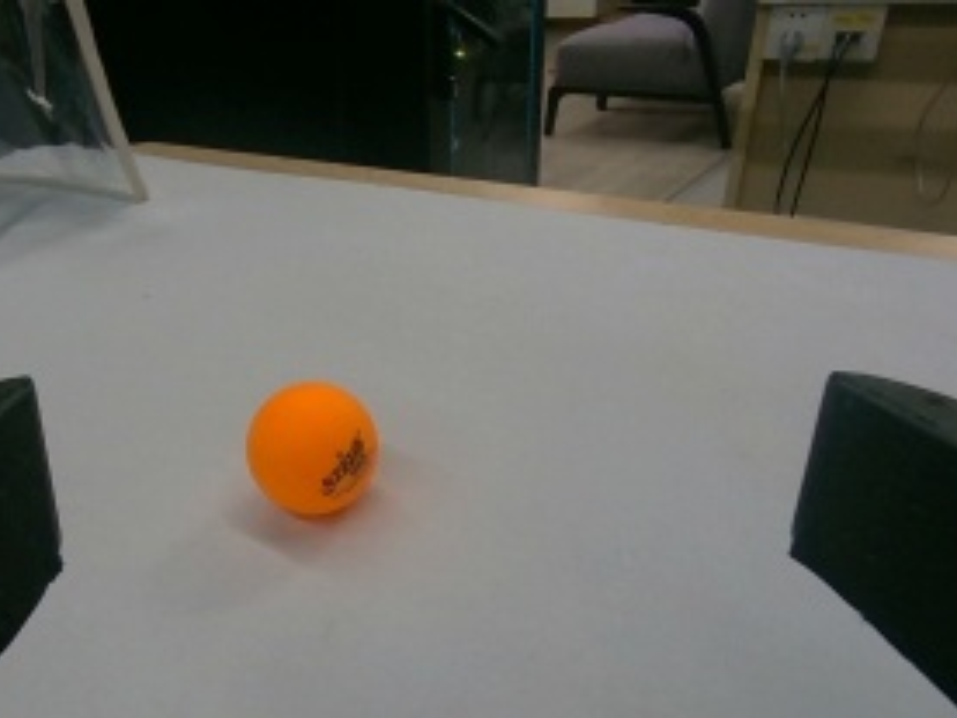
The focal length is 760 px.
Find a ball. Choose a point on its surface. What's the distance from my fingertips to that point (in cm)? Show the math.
Where the fingertips would meet: pixel (428, 473), depth ≈ 11.2 cm
Ball: pixel (310, 449), depth ≈ 21.4 cm
Ahead = object depth - fingertip depth = 21.4 - 11.2 = 10.2 cm
Right of the fingertips ≈ -2.5 cm
Down from the fingertips ≈ 0.1 cm
Straight-line distance = sqrt(ahead^2 + right^2 + down^2) = sqrt(10.2^2 + (-2.5)^2 + 0.1^2) = 10.5 cm
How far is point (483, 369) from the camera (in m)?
0.300
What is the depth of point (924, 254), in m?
0.394
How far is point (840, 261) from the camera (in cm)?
35.8
